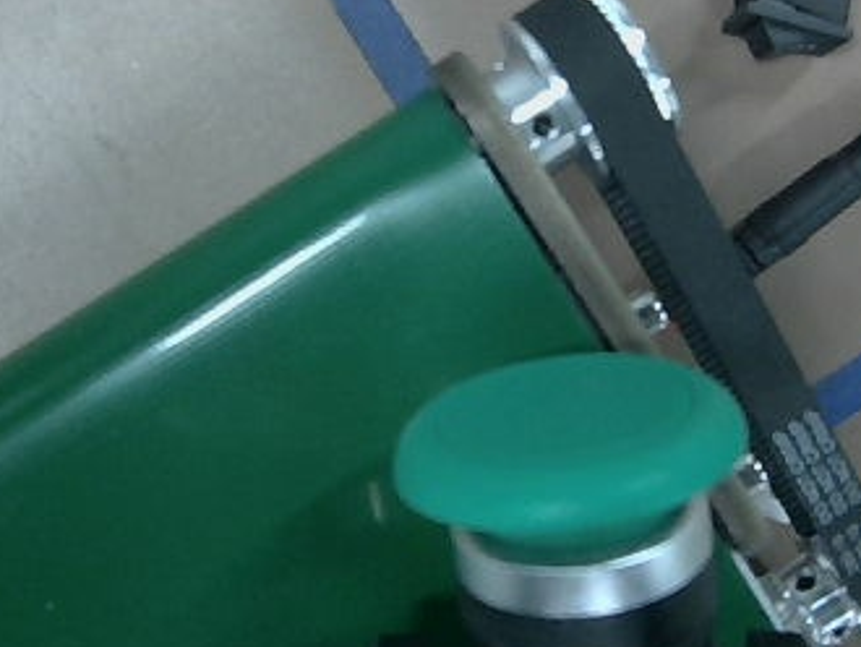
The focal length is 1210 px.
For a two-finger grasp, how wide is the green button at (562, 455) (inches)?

Roughly 1.5 in.

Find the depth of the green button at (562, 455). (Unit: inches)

Roughly 5.2 in.

